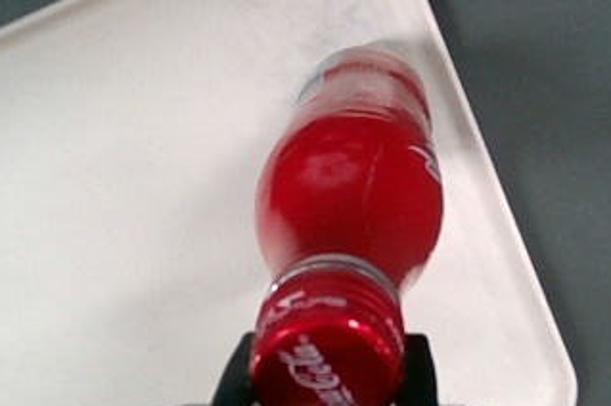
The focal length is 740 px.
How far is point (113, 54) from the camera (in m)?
0.31
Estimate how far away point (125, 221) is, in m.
0.33
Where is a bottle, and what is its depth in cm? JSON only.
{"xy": [349, 190], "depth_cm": 17.7}
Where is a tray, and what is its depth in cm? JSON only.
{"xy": [39, 219], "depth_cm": 33.3}
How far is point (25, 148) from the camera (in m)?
0.33
